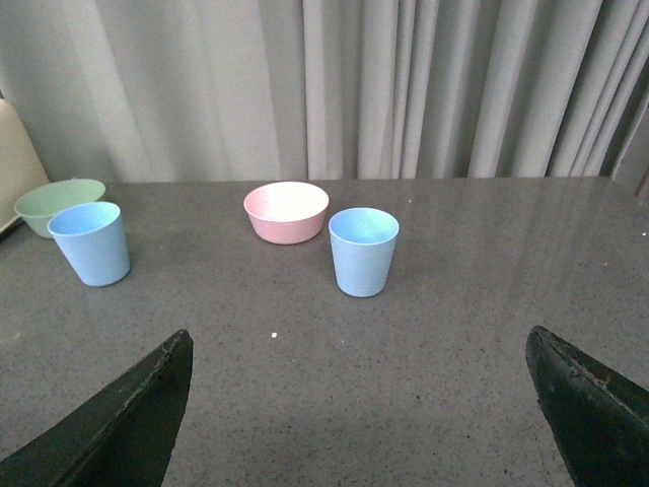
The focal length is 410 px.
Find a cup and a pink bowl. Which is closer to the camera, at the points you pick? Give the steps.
Cup: at (363, 232), depth ≈ 48.5 cm
Pink bowl: at (285, 210), depth ≈ 63.1 cm
Depths: 48.5 < 63.1
Answer: cup
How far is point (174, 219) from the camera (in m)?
0.628
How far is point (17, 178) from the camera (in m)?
0.628
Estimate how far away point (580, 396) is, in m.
0.081
